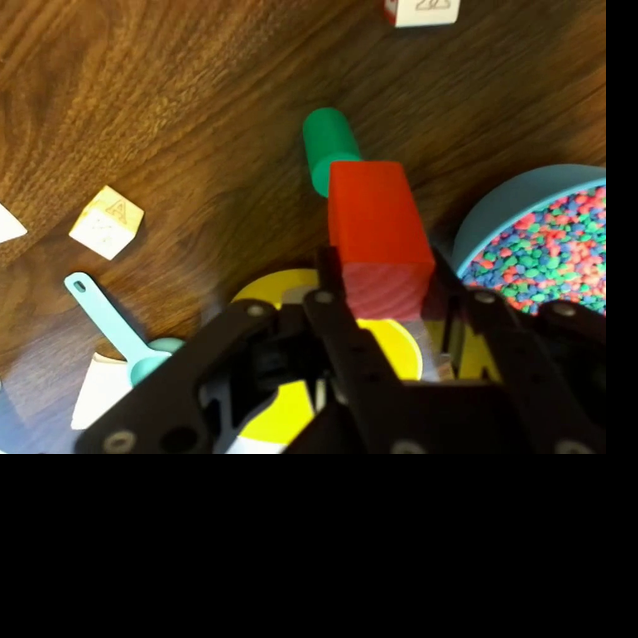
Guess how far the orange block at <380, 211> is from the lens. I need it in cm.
16.2 cm
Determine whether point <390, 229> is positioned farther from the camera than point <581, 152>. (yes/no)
No
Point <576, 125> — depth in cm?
30.5 cm
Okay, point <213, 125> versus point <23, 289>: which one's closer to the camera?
Point <213, 125>
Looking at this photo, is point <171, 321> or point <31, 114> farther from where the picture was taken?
Point <171, 321>
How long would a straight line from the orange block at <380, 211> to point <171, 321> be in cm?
27.8 cm
